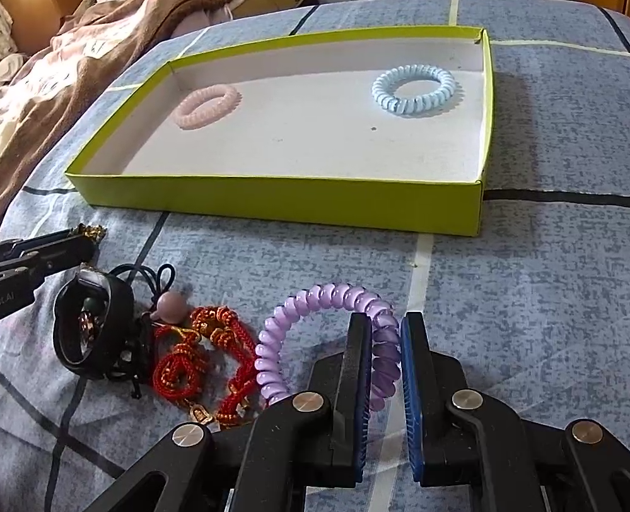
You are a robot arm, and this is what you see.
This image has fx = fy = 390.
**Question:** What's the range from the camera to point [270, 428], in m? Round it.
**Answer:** 0.07 metres

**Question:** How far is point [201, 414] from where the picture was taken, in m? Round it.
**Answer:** 0.15 metres

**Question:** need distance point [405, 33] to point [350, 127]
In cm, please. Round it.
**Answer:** 8 centimetres

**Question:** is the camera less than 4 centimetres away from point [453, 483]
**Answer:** no

